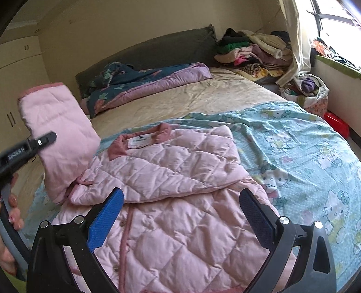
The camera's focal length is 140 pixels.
Seen from the camera, the rolled quilt at 147,83 lies further off than the surface at 275,203 by about 939 millimeters.
In this image, the depth of the pink quilted jacket at 173,183 is roughly 269 millimeters.
The surface at 113,215 appears at a camera distance of 92 millimeters.
Weighing the surface at 215,172 against the surface at 260,39 for camera distance, the nearer is the surface at 215,172.
The surface at 144,32 sits 1527 millimeters from the camera.
The segment joining the surface at 104,219 and the pink quilted jacket at 173,183 has a length of 196 millimeters.
